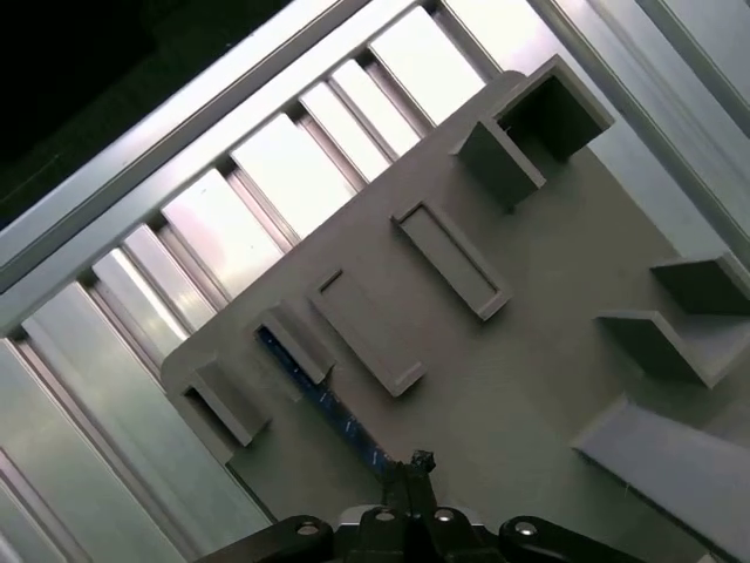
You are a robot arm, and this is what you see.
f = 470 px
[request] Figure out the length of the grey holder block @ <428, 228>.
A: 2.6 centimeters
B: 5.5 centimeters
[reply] B
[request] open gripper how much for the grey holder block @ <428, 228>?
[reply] 1.8 centimeters
